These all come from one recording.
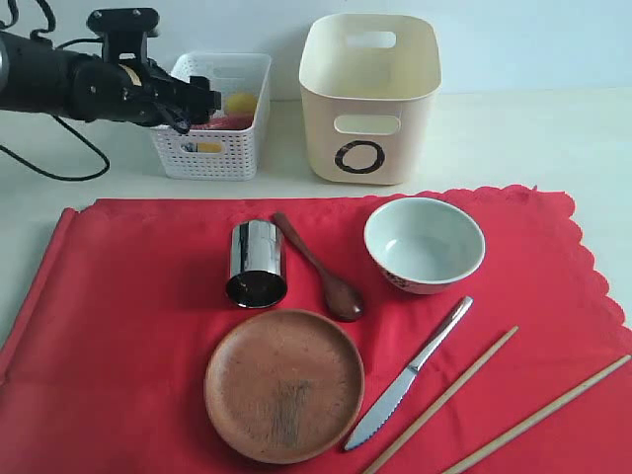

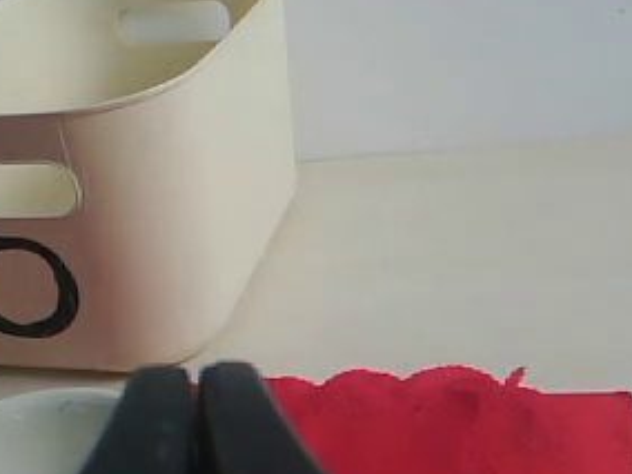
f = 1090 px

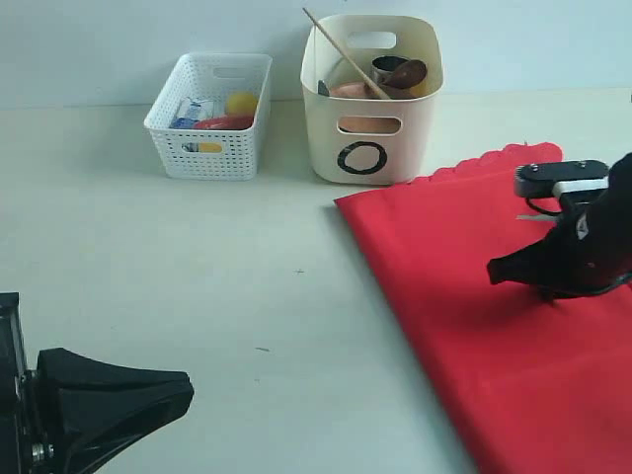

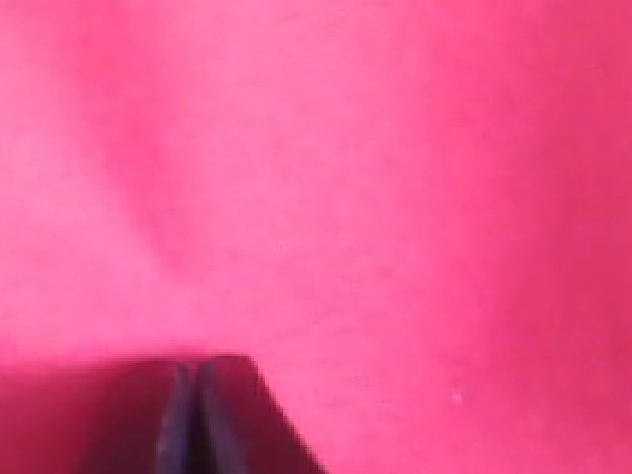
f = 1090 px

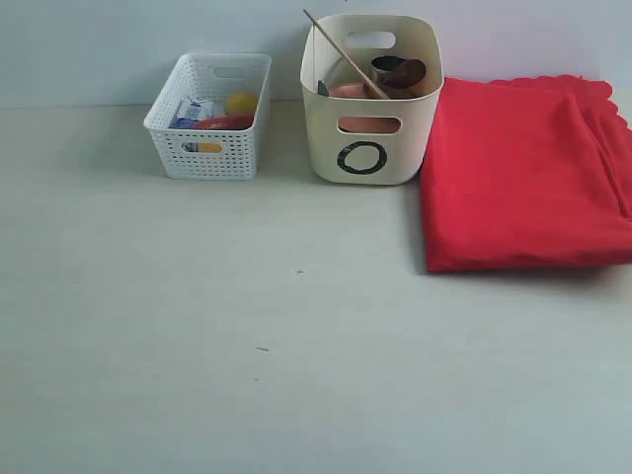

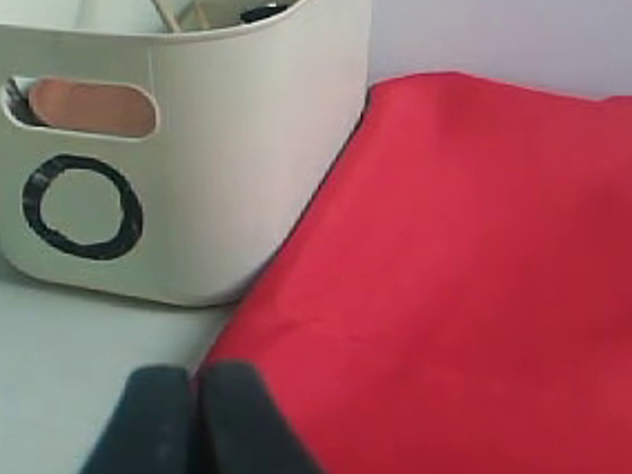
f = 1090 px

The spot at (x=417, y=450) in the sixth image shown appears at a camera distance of 410 millimetres.
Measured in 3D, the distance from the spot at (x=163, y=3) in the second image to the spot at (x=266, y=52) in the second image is 117 millimetres.
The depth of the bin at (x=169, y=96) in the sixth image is 451 millimetres.
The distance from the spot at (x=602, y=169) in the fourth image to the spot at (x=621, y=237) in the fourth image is 8 millimetres.
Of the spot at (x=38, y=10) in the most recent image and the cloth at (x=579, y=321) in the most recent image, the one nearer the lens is the cloth at (x=579, y=321) in the most recent image.
